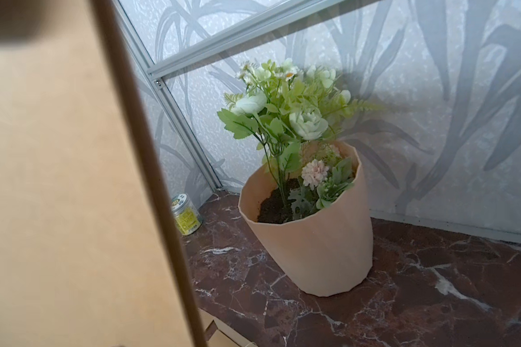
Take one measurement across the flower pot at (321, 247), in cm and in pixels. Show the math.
True size ≈ 16.3 cm
Edge pixels: (261, 242), (368, 207)
Apparent size = √((368 - 261)² + (242 - 207)²) = 113 px
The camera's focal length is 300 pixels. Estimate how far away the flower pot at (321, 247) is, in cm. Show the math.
Depth = focal length × true size / apparent size = 300 × 16.3 / 113 = 43.3 cm
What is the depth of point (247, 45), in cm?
59.4
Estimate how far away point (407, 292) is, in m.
0.449
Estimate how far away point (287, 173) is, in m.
0.501
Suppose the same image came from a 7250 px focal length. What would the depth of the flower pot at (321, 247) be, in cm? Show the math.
Depth = focal length × true size / apparent size = 7250 × 16.3 / 113 = 1045.8 cm
